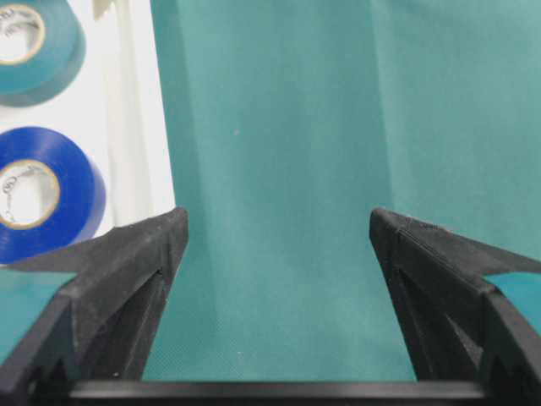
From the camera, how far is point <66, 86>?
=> 12.3 inches.
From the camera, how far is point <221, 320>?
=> 11.2 inches.
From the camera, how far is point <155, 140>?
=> 10.3 inches.
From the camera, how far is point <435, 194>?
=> 11.6 inches.
